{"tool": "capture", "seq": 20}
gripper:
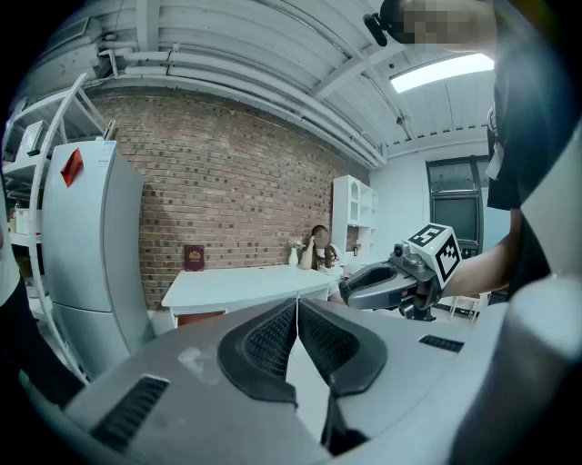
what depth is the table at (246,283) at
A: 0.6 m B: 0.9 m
B

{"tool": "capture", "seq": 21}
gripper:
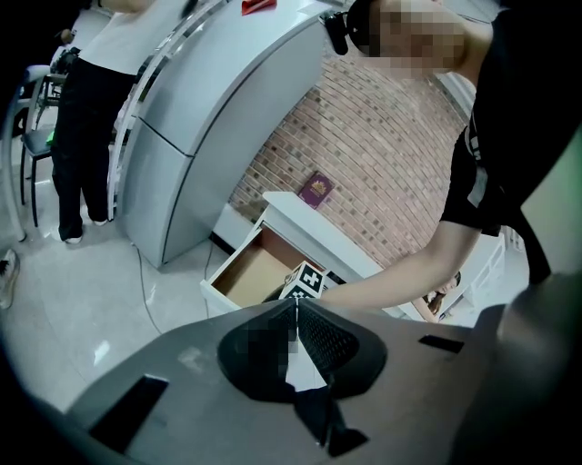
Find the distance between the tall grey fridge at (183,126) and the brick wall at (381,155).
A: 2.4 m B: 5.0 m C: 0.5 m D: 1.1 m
D

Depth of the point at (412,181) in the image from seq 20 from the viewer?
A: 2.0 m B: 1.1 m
A

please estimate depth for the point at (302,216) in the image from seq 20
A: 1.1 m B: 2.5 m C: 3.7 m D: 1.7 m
D

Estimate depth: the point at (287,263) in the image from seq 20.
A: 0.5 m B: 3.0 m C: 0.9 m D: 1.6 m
D

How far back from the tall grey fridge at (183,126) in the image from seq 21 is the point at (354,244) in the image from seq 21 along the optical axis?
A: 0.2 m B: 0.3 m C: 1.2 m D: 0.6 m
D

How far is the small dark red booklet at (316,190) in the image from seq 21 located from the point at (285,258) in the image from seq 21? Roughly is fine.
0.6 m.

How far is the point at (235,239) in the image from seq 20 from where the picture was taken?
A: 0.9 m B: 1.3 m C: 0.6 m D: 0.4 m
B

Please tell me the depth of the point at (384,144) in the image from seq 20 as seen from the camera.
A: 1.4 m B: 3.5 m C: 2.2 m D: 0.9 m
C

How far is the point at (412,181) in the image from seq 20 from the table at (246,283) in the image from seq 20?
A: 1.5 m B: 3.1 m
B

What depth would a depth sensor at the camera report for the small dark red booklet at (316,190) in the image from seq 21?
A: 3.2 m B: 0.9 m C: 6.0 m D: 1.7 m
B

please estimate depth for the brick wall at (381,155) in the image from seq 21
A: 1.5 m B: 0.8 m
B

